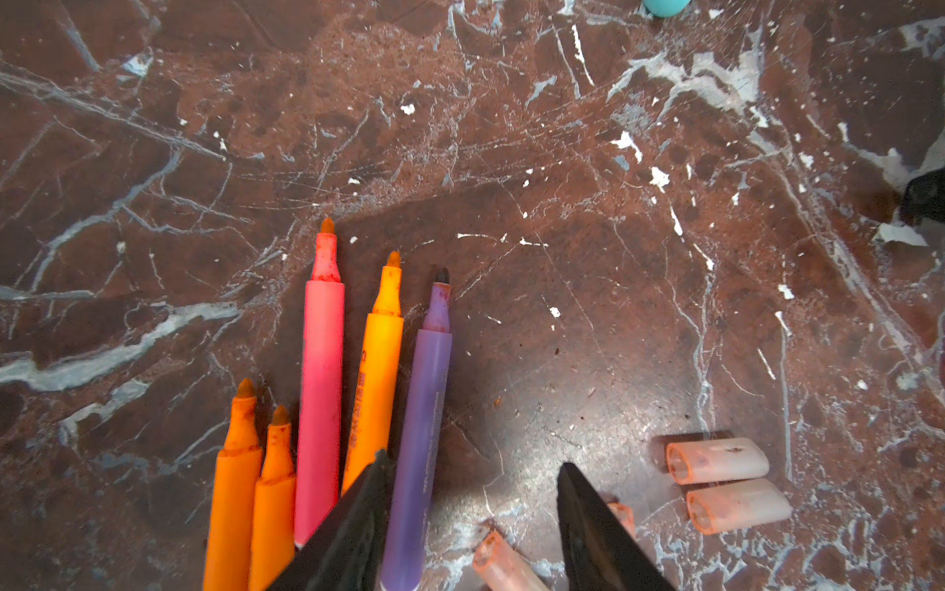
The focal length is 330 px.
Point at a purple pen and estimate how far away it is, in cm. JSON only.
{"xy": [405, 552], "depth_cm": 12.9}
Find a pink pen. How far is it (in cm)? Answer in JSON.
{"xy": [320, 415], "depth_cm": 13.1}
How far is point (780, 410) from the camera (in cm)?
15.7
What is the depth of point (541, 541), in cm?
14.3
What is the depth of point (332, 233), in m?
0.143
